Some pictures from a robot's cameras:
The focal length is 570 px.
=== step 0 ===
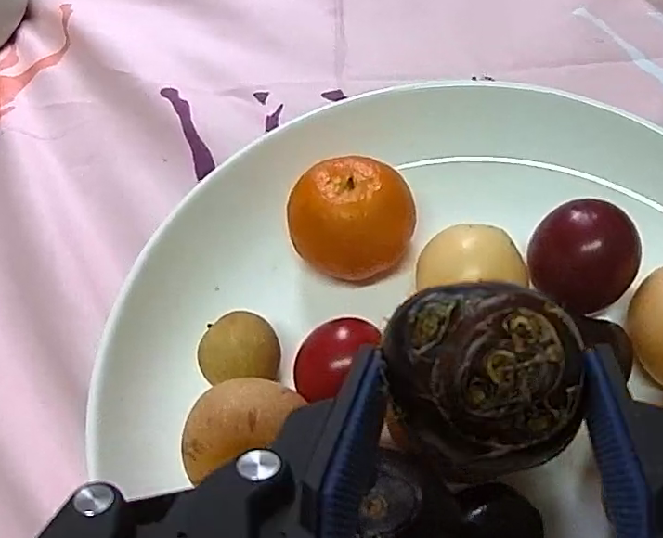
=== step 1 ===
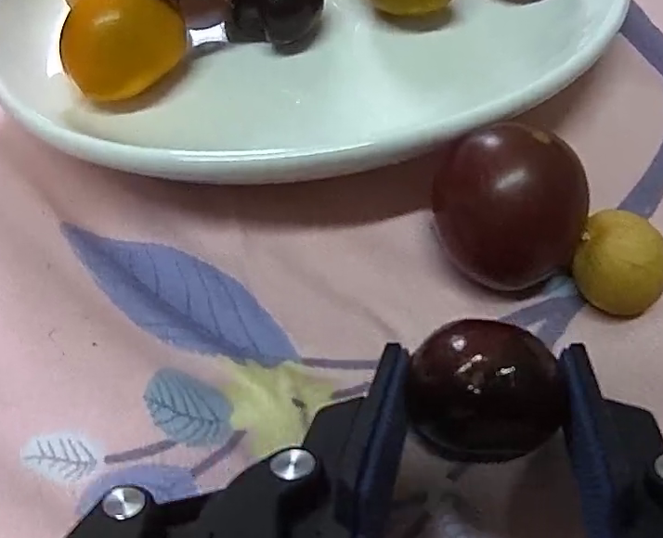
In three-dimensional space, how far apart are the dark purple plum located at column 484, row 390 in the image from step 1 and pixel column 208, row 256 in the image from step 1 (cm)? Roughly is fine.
8 centimeters
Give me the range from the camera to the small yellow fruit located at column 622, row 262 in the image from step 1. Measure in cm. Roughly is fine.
12 centimeters
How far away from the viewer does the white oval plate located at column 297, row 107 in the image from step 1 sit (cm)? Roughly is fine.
17 centimeters
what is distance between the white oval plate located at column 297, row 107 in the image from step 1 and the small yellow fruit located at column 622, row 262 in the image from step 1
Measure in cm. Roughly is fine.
11 centimeters
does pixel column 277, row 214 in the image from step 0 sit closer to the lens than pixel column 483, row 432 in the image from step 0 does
no
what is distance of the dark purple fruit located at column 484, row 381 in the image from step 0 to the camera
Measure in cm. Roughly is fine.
10 centimeters
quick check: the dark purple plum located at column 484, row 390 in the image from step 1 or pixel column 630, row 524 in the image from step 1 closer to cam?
pixel column 630, row 524 in the image from step 1
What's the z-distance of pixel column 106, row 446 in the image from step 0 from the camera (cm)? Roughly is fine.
16 centimeters
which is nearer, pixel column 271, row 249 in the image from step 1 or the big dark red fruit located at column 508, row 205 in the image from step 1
the big dark red fruit located at column 508, row 205 in the image from step 1
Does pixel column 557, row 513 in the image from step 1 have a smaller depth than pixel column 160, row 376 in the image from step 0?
yes
